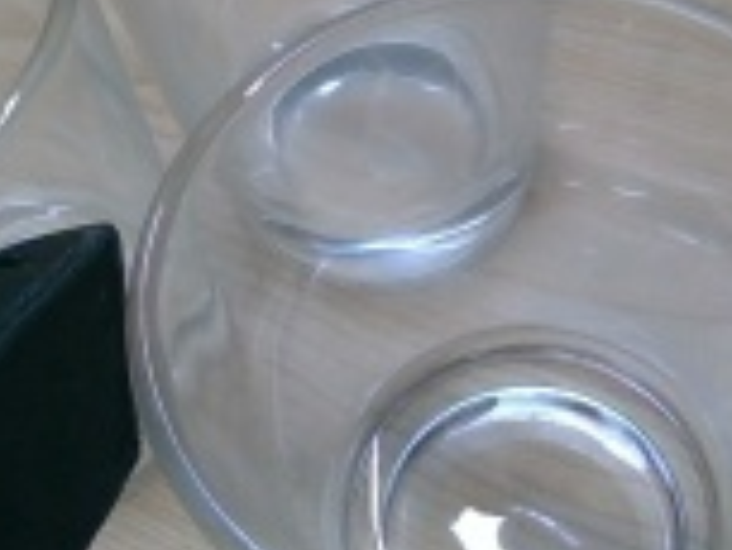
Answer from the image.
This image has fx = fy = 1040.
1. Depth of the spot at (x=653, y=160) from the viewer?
I'd say 0.126 m.
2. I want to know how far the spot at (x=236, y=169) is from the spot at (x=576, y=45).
Approximately 0.041 m.
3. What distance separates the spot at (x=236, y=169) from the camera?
Somewhere near 0.112 m.
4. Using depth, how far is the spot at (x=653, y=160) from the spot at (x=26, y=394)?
It comes to 0.079 m.
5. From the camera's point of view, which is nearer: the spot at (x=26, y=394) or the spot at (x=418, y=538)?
The spot at (x=26, y=394) is nearer the lens.
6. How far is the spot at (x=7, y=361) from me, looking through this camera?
It's 0.077 m away.
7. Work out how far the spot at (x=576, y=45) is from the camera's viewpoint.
Around 0.117 m.
